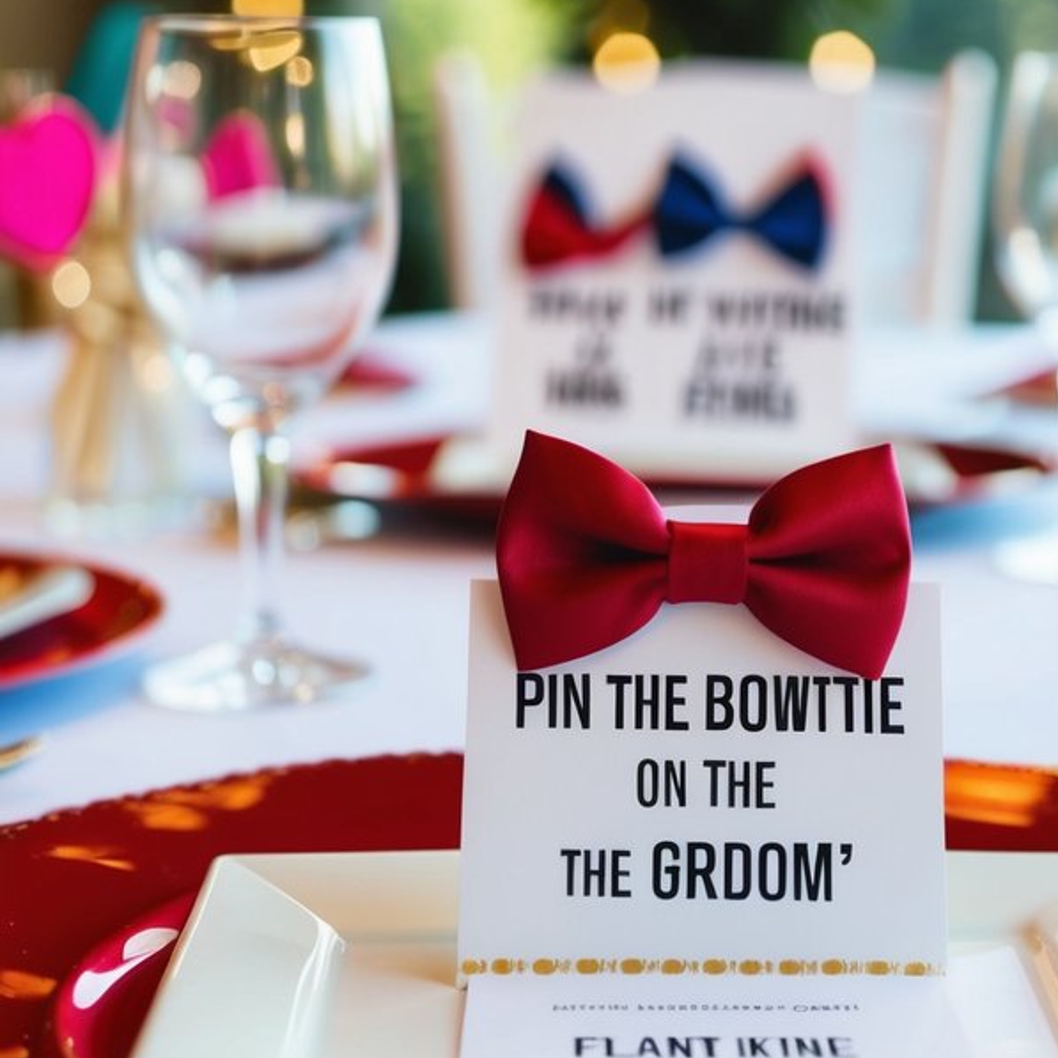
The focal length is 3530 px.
Question: Would you mind estimating how wide the wine glass @ <261, 273> is?
Answer: 3.0 inches.

Question: Where along the depth axis is the wine glass @ <261, 273>, counting from the camera?
Answer: 42.1 inches.

Question: In the actual world, the red charger plate @ <468, 502> is how far from the red satin bow tie @ <656, 562>?
Answer: 20.8 inches.

